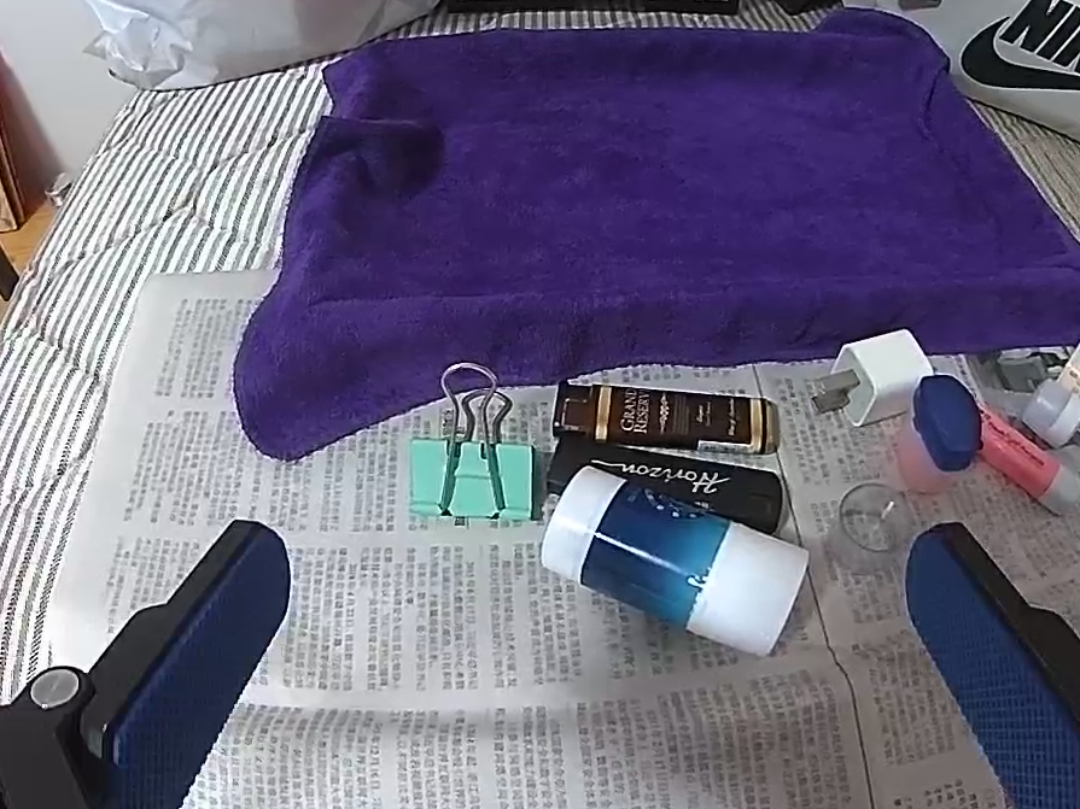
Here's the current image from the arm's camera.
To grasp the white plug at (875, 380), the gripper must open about 3.0 cm.
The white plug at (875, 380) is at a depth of 25.6 cm.
